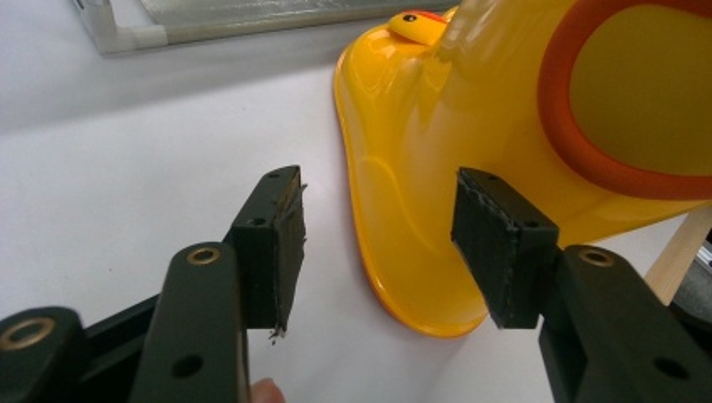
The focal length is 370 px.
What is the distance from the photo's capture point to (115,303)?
13.3 centimetres

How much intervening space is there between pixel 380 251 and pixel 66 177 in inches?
5.40

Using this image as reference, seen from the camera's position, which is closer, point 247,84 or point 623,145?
point 623,145

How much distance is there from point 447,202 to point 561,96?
5.1 centimetres

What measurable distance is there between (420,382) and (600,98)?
12.6 centimetres

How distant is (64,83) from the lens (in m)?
0.177

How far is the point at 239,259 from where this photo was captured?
0.079 meters

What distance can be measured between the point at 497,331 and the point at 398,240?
0.239 feet

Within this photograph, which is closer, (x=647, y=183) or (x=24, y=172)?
(x=647, y=183)

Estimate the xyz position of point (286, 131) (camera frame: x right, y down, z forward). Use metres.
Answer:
(-0.039, -0.039, 0.204)

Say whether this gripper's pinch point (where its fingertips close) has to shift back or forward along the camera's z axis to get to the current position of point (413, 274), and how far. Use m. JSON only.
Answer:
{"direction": "forward", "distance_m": 0.040}

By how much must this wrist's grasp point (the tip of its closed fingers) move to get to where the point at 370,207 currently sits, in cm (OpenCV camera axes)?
(0.2, 0.7, 6.2)

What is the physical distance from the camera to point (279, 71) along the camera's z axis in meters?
0.229

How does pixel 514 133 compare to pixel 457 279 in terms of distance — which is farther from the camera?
pixel 457 279

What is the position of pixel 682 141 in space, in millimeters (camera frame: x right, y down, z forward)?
(64, -12, 71)

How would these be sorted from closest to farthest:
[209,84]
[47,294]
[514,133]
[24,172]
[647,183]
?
[647,183]
[514,133]
[47,294]
[24,172]
[209,84]

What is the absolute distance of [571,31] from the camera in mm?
73

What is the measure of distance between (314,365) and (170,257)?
0.073 m

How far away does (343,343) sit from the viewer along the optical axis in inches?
5.93

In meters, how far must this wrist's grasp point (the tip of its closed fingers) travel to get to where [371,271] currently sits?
0.064

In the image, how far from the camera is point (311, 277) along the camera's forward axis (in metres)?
0.162

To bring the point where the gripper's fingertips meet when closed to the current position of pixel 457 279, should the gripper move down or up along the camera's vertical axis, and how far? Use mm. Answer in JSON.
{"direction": "down", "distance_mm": 33}

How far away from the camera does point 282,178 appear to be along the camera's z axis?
0.328 ft

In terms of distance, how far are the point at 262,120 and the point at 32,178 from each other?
10.4 centimetres

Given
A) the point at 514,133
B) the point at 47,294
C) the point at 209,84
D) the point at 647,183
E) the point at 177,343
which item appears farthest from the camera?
the point at 209,84

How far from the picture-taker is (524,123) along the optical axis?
0.319 feet

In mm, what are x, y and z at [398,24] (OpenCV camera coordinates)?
(25, -104, 213)
